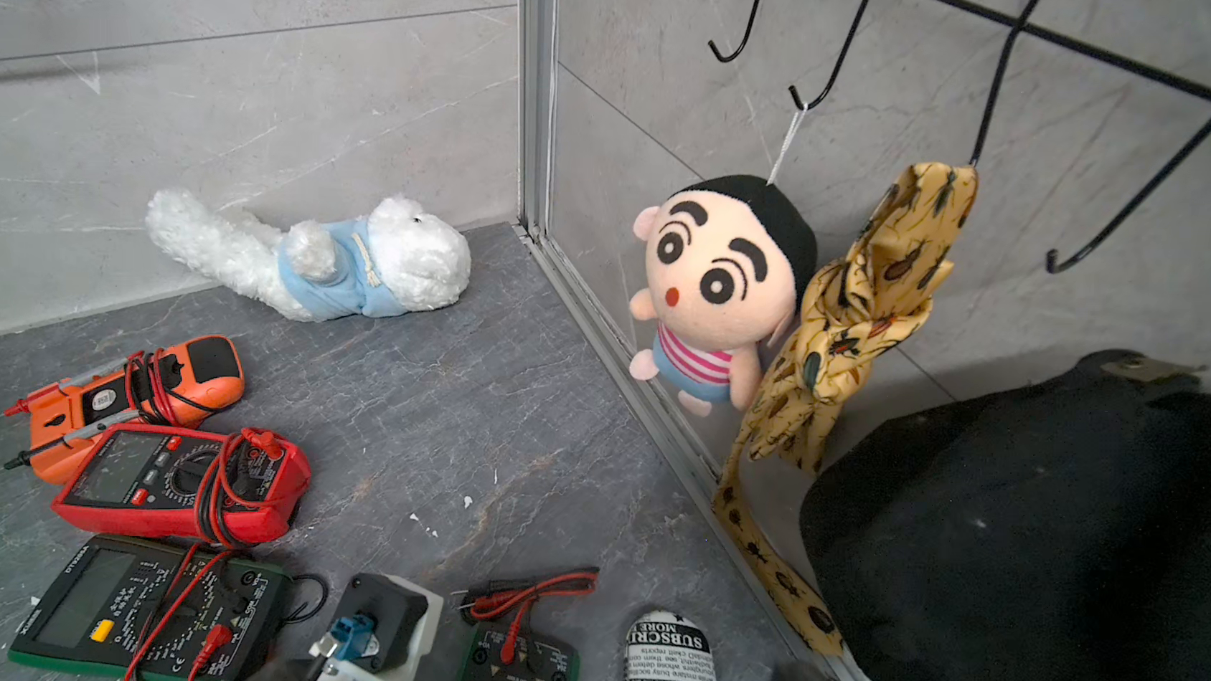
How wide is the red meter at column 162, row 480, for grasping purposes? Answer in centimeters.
8.2 centimetres

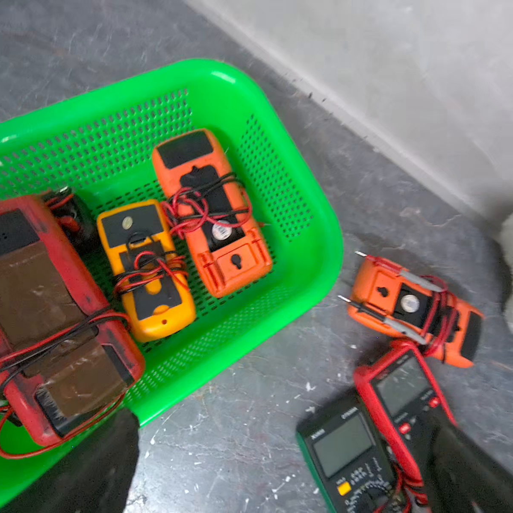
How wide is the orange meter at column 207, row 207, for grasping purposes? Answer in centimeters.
8.8 centimetres

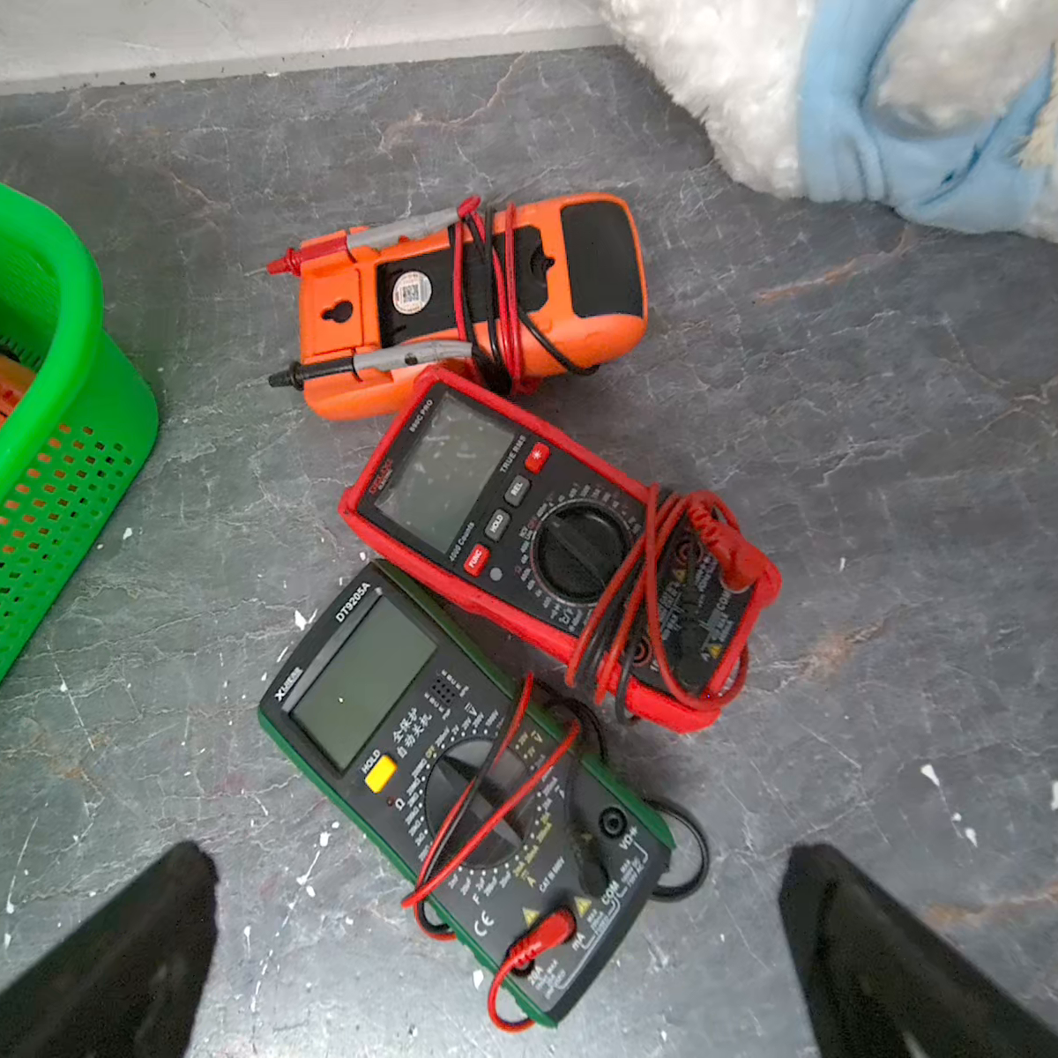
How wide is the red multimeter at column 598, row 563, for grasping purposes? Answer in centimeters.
7.2 centimetres

